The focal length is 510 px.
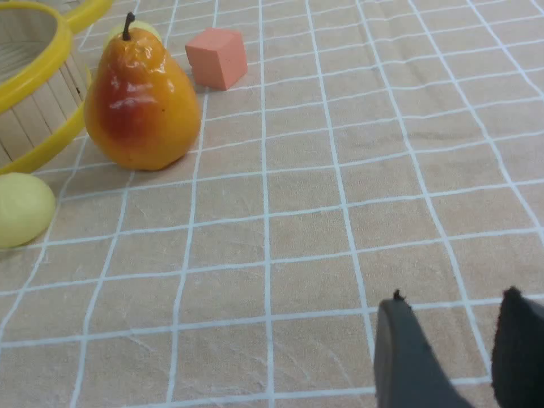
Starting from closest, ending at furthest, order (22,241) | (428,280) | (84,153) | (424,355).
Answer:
(424,355)
(428,280)
(22,241)
(84,153)

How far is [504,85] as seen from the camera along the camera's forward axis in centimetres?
36.8

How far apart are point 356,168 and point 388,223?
2.07 inches

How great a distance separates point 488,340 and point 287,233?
0.12m

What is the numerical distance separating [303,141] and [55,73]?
0.19 m

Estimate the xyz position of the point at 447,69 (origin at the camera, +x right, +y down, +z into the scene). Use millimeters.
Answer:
(131, -100, 394)

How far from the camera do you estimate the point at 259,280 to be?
0.903 feet

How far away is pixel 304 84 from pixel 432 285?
8.45 inches

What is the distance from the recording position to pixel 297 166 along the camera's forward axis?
1.121 feet

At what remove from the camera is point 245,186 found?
33.5cm

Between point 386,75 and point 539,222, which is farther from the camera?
point 386,75

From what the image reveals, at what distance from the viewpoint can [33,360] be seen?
0.26 m

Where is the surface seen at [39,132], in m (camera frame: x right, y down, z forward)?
(-0.175, -0.054, 0.382)

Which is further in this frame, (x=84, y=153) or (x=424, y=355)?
(x=84, y=153)

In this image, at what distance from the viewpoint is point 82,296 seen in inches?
11.27

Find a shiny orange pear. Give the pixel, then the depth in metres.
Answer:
(142, 107), 0.317 metres

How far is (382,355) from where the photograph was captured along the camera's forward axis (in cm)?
9.7

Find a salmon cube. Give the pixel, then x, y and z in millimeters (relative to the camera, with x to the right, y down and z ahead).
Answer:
[217, 58], at (-43, -115, 407)

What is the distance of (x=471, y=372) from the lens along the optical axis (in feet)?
0.72
